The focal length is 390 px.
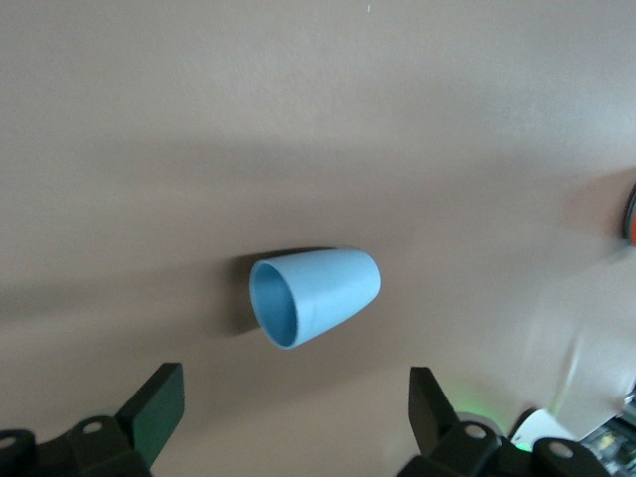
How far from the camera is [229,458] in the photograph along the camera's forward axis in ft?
1.333

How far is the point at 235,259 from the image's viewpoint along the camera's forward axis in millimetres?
344

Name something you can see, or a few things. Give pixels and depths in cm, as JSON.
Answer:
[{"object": "cup", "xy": [316, 296], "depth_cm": 31.4}]

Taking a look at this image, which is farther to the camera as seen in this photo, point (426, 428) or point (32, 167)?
point (32, 167)

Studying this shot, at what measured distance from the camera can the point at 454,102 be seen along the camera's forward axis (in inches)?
17.17

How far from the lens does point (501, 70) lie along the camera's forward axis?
0.463 meters

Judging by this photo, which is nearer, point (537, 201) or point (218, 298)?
point (218, 298)

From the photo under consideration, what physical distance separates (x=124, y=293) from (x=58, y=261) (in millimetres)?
52

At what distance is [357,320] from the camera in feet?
1.484

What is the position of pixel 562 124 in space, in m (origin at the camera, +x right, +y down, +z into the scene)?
(0.361, -0.176, 0.570)

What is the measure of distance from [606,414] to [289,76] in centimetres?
140.1

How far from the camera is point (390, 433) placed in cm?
55.8

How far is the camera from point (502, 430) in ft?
2.542

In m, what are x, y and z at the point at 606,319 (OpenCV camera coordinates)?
(0.690, 0.185, 0.922)

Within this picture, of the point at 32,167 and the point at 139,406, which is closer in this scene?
the point at 139,406

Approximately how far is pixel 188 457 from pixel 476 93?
0.505 meters

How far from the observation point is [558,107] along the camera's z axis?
0.552 m

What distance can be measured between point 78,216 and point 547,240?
66.8cm
